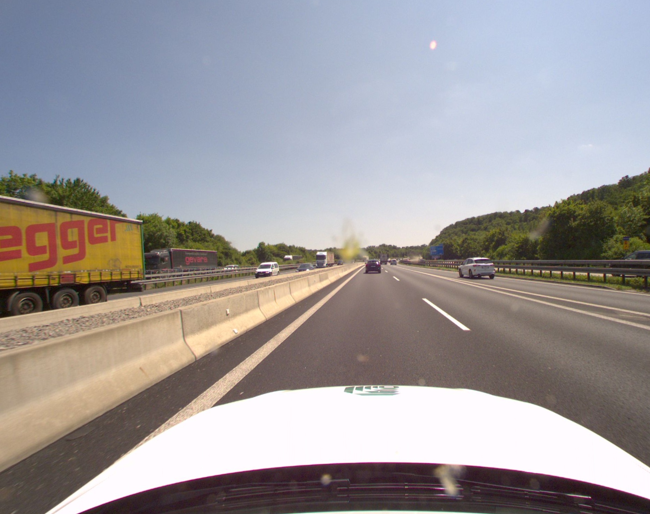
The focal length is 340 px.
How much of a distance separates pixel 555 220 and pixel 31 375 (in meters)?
56.7

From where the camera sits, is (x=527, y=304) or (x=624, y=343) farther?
(x=527, y=304)

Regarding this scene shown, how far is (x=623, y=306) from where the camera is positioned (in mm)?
9198

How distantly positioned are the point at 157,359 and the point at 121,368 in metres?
0.63

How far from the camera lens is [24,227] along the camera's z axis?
12.4m

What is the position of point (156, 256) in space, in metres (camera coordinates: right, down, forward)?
(-8.69, -0.03, 19.04)

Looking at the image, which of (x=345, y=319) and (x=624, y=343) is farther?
(x=345, y=319)

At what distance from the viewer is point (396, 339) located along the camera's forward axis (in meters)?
6.30

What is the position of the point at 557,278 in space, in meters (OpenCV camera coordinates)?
(15.90, 1.47, 20.99)

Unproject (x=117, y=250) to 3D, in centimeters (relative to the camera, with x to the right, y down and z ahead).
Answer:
(-908, -30, 1640)

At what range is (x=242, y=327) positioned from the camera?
754cm

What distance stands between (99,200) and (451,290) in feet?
199

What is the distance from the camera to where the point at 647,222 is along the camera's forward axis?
47.4 metres

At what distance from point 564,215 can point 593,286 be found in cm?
3631

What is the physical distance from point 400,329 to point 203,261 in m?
53.5

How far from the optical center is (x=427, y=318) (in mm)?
8492

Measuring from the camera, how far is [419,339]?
6.30 m

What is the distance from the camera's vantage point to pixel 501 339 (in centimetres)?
595

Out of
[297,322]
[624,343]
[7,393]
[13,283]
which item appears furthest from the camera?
[13,283]

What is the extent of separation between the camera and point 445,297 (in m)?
12.8

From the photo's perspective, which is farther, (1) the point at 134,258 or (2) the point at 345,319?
(1) the point at 134,258

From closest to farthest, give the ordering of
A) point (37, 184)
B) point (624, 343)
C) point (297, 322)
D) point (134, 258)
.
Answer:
1. point (624, 343)
2. point (297, 322)
3. point (134, 258)
4. point (37, 184)

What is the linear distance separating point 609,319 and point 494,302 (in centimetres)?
396
